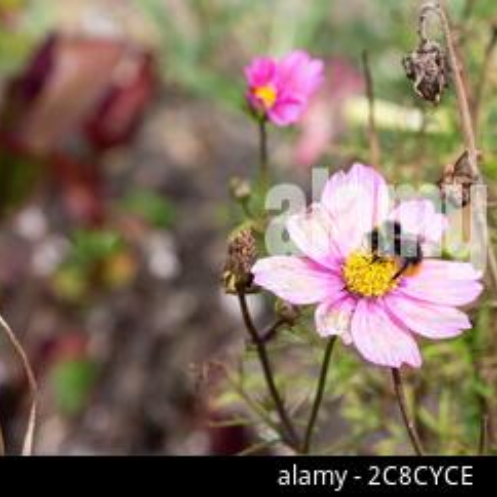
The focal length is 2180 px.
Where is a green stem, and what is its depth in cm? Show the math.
Location: (268, 372)
Edge pixels: (239, 290), (294, 446)
Size in the image = √((294 − 239)² + (446 − 290)²) = 165 px
Physical size ≈ 5.3 cm
Distance from the camera = focal length × physical size / size in the image = 2180 × 5.3 / 165 = 70.0 cm
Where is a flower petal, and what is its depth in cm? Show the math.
Location: (356, 204)
Edge pixels: (348, 253), (362, 165)
Size in the image = √((362 − 348)² + (253 − 165)²) = 89 px
Physical size ≈ 2.7 cm
Distance from the camera = focal length × physical size / size in the image = 2180 × 2.7 / 89 = 66.1 cm
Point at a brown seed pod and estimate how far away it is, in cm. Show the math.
Location: (428, 70)
Edge pixels: (424, 40), (434, 103)
Size in the image = √((434 − 424)² + (103 − 40)²) = 64 px
Physical size ≈ 1.9 cm
Distance from the camera = focal length × physical size / size in the image = 2180 × 1.9 / 64 = 64.7 cm
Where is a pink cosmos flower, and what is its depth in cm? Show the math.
Location: (368, 274)
Edge pixels: (292, 216), (461, 331)
Size in the image = √((461 − 292)² + (331 − 216)²) = 204 px
Physical size ≈ 6.1 cm
Distance from the camera = focal length × physical size / size in the image = 2180 × 6.1 / 204 = 65.2 cm
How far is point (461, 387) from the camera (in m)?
0.830
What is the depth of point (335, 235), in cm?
66.2
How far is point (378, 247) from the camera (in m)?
0.655
